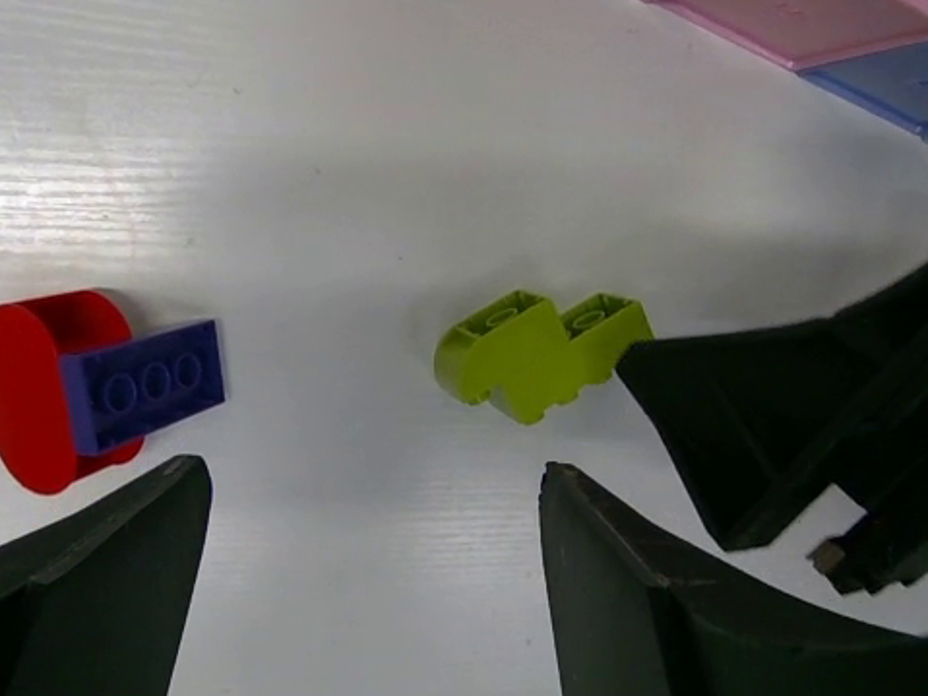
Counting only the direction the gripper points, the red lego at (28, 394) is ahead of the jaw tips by 6.8cm.
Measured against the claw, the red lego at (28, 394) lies left.
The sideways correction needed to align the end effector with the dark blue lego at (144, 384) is 7.7cm to the left.
